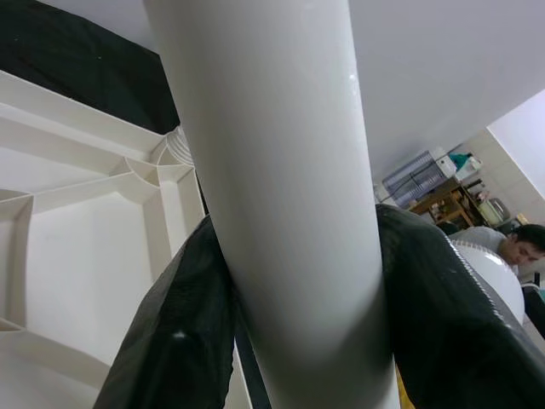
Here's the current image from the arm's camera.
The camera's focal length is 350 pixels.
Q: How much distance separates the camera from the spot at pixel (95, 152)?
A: ~33.7 centimetres
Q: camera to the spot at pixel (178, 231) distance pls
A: ~35.8 centimetres
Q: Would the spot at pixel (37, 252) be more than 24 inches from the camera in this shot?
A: no
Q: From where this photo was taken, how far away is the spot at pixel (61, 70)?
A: ~38.9 centimetres
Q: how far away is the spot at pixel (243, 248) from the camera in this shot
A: ~6.4 centimetres
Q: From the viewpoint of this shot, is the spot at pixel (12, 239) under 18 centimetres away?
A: no
